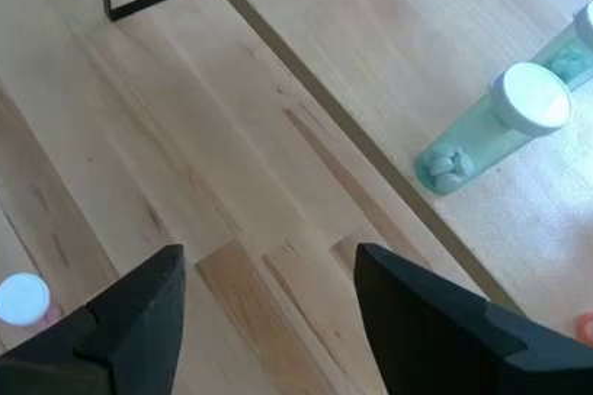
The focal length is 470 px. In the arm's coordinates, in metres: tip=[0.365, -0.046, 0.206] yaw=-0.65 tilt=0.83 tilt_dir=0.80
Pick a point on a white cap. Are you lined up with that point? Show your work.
White cap: at (529, 89)
Spot straight below the gripper: (205, 359)
Gap right in the image ≈ 0.090 m
Gap up in the image ≈ 0.066 m
Image right, in the arm's axes = (cos(yaw), sin(yaw)) = (cos(-0.65), sin(-0.65)) = (0.796, -0.605)
Image up, in the arm's axes = (-sin(yaw), cos(yaw)) = (0.605, 0.796)
Move = gap right · image right + gap up · image up = 0.090 · (0.796, -0.605) + 0.066 · (0.605, 0.796) = (0.112, -0.002) m
New position = tip + move = (0.365, -0.046) + (0.112, -0.002) = (0.477, -0.048) m
Length of the move = √(0.112² + (-0.002)²) = 0.112 m
Lined up (within 0.02 m)? 0.112 ≥ 0.02, so no
